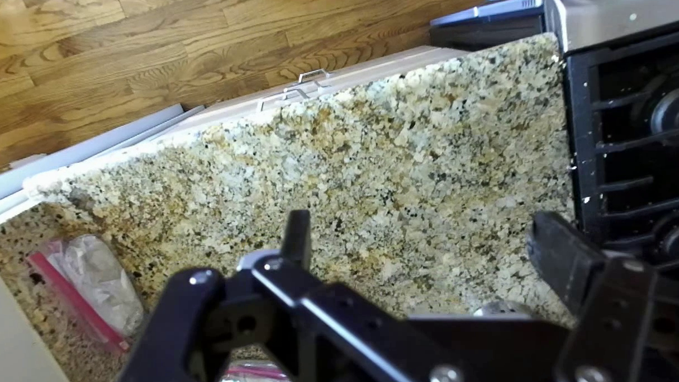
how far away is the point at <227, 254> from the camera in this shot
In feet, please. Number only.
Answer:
2.1
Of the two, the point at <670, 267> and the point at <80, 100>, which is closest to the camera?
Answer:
point at <670, 267>
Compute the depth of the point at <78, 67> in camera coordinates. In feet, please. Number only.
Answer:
4.8
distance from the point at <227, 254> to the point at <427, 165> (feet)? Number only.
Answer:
1.1
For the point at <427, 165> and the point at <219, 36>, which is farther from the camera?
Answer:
point at <219, 36>
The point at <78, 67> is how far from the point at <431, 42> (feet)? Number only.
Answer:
4.0
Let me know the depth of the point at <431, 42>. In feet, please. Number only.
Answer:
4.5
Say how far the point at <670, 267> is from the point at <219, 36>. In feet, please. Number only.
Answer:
4.5
